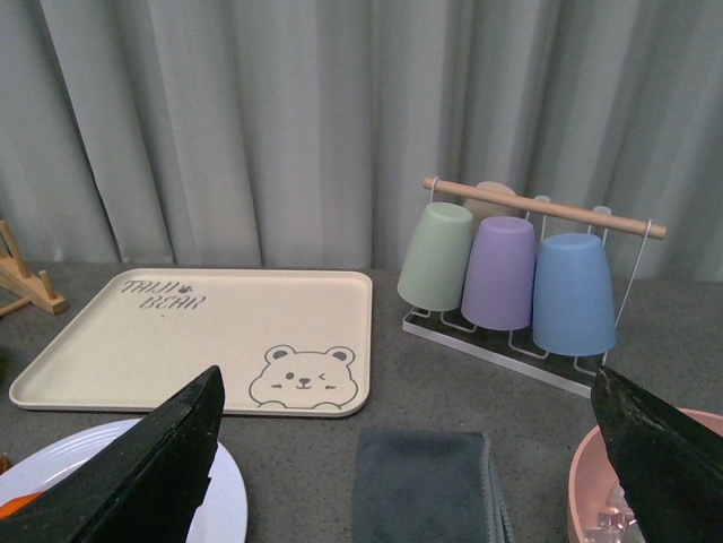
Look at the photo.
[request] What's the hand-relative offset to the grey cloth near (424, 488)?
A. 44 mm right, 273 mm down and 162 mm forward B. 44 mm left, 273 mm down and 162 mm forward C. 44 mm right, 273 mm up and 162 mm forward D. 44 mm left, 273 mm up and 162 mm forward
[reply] A
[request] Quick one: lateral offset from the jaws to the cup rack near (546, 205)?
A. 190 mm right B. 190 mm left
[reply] A
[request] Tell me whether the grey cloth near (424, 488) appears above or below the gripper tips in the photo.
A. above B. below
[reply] B
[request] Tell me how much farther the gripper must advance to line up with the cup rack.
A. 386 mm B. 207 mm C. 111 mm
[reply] A
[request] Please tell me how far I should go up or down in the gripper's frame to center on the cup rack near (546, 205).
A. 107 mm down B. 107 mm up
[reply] A
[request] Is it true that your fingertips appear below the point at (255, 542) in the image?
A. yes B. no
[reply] B
